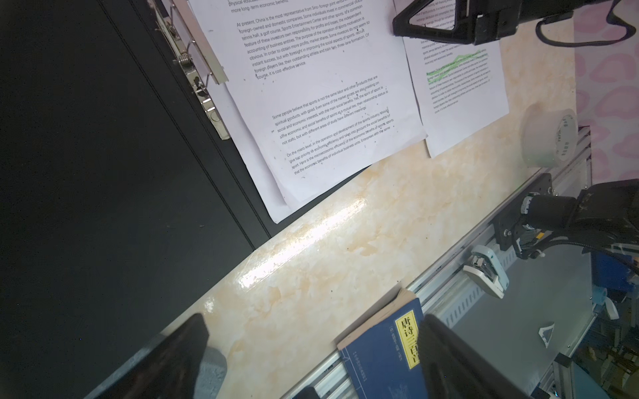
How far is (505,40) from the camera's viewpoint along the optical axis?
37.9 cm

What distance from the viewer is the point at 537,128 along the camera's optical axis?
1.367 feet

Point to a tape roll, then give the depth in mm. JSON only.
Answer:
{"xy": [549, 138], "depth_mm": 401}

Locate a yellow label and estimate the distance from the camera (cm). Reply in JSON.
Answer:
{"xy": [407, 336], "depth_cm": 31.9}

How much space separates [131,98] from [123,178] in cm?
6.1

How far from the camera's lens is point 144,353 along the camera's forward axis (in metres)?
0.190

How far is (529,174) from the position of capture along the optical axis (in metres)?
0.457

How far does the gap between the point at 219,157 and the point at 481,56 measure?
42.6cm

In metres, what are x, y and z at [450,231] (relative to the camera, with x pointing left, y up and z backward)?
(-0.230, -0.050, -0.370)

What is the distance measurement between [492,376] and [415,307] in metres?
0.286

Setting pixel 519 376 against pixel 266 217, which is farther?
pixel 519 376

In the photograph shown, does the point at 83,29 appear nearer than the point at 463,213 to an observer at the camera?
Yes

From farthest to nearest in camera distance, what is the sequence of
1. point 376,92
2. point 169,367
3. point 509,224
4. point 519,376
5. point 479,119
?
1. point 519,376
2. point 509,224
3. point 479,119
4. point 376,92
5. point 169,367

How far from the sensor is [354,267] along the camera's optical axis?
29.7 cm

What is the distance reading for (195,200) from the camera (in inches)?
8.19

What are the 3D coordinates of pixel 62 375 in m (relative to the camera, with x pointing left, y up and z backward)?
(0.201, -0.134, -0.180)

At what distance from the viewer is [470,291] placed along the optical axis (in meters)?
0.404

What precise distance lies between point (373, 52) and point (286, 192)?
0.193 meters

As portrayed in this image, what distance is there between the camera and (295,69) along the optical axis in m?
0.234
